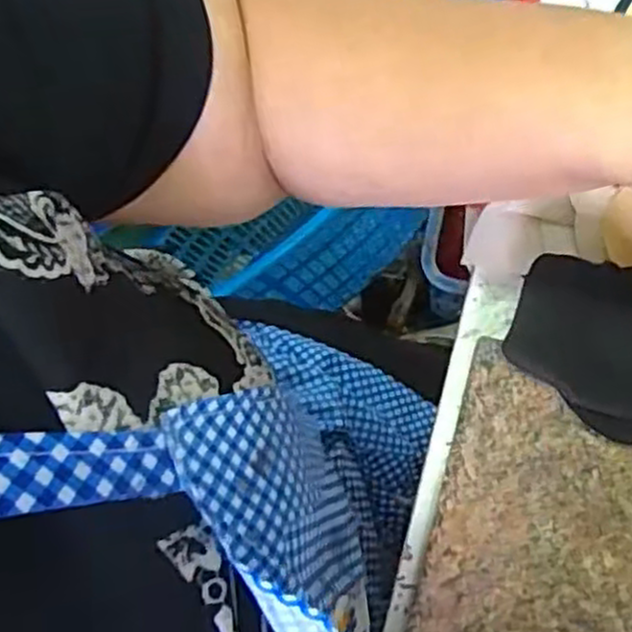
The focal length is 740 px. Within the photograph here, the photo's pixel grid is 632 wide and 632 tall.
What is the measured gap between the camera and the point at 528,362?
38.1 centimetres

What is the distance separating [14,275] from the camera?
20.5 centimetres

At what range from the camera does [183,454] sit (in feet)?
0.81

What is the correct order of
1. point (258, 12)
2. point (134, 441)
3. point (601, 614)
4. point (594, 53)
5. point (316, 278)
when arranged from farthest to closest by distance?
point (316, 278) → point (601, 614) → point (258, 12) → point (134, 441) → point (594, 53)

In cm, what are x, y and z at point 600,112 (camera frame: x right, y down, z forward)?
(8.2, -5.9, 20.2)

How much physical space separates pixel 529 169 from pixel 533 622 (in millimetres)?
253

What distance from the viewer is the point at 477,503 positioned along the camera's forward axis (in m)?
0.39

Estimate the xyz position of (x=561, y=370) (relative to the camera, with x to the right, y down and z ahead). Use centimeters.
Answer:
(12.8, 2.8, 37.5)

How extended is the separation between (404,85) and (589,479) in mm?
246

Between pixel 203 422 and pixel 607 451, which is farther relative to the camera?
pixel 607 451

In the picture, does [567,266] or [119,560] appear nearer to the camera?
[119,560]

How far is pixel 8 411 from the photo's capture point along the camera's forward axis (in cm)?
20.8

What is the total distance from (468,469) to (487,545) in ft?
0.13

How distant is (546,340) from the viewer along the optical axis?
381 mm

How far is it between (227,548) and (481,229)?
0.27 meters

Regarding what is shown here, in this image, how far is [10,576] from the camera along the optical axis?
0.20 meters

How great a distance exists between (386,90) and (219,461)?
0.14m

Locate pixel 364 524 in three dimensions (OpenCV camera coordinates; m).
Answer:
(0.034, 0.133, 0.488)

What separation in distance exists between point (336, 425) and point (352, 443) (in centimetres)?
2.6

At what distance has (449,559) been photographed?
388mm

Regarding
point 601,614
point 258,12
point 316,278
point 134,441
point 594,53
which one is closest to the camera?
point 594,53

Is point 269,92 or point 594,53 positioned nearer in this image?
point 594,53

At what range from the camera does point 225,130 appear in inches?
11.47
